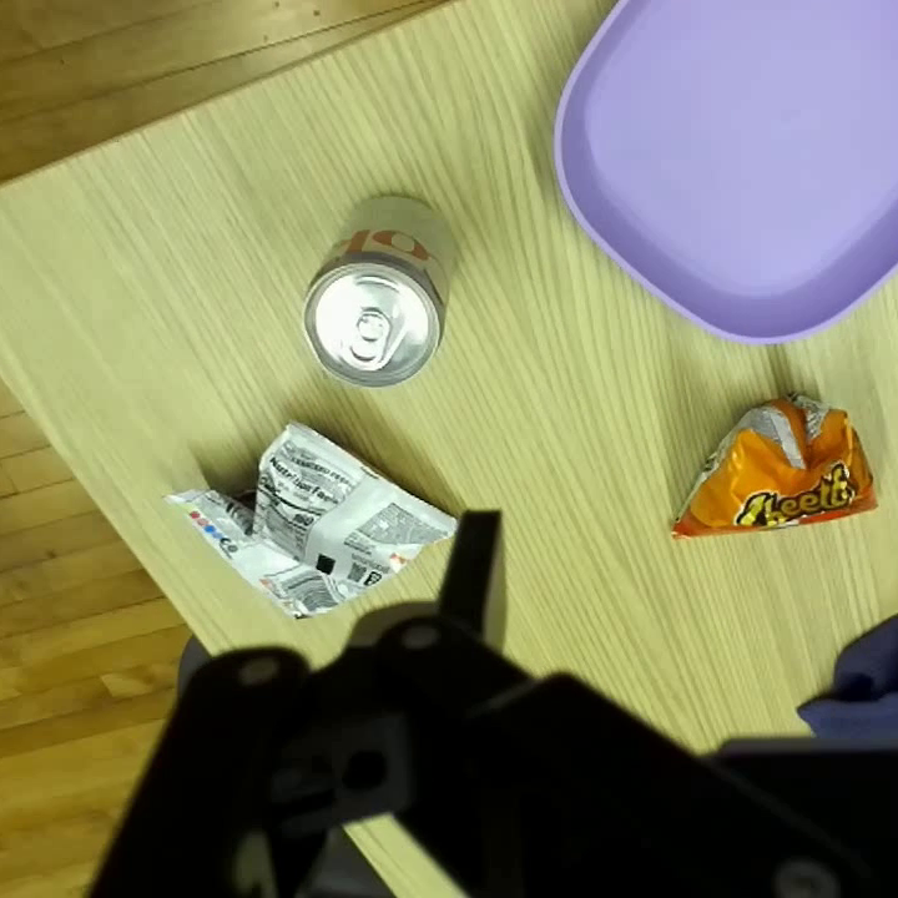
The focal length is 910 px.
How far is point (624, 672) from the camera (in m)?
0.599
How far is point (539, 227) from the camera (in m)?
0.454
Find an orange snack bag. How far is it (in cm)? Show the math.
Pixel: (782, 467)
Opposite edges: (702, 473), (865, 451)
Size in pixels = sqrt((865 - 702)^2 + (473 - 451)^2) = 164 px
Real size: about 8.3 cm
Distance = focal length * real size / size in pixels = 910 * 8.3 / 164 = 46.1 cm
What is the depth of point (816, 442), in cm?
46.5
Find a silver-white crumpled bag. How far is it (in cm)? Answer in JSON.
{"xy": [322, 524], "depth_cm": 50.0}
